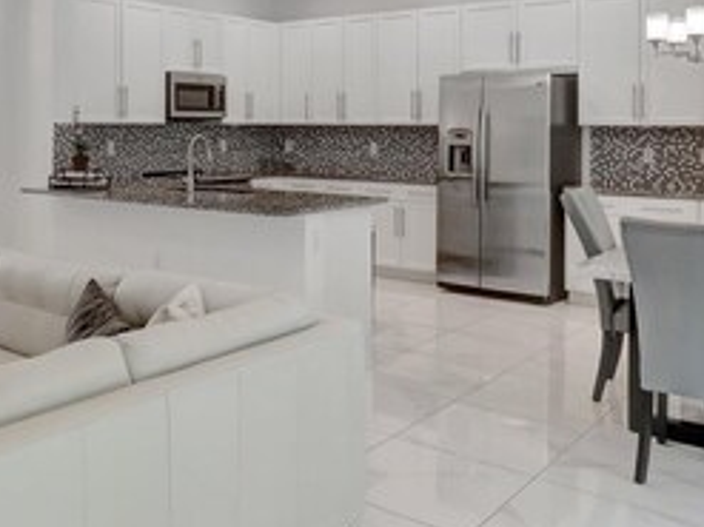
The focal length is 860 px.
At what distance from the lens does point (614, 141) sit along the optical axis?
22.1 ft

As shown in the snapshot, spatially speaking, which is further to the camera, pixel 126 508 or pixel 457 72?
pixel 457 72

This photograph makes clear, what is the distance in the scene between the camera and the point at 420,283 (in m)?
7.30

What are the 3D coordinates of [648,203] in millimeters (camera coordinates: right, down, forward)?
(2008, -452, 6189)

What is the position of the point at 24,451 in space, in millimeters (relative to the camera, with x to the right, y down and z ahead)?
(-643, 361, 1677)

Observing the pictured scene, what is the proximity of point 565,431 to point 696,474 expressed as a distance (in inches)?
21.2

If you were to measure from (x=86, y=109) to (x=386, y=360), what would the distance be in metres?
2.98

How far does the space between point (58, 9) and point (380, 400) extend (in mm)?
3538

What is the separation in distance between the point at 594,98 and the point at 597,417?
10.0ft

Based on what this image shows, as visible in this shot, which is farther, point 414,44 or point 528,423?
point 414,44

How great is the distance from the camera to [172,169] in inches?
290

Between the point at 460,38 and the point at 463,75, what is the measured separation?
1.42ft

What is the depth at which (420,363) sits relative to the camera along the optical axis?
4934 mm

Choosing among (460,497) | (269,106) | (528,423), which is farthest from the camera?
(269,106)

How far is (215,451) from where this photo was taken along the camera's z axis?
2.17 metres

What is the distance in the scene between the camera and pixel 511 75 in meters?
6.51

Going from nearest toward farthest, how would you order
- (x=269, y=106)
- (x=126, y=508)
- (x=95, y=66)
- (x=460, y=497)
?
(x=126, y=508), (x=460, y=497), (x=95, y=66), (x=269, y=106)

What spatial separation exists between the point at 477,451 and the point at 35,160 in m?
3.79

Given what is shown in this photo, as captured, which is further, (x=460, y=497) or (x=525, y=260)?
(x=525, y=260)

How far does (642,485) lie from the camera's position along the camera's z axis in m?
3.41

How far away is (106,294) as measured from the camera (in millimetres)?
3023

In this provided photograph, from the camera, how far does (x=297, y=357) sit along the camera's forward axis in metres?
2.45

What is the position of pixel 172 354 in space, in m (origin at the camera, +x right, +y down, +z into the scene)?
(-0.47, 0.23, 2.21)
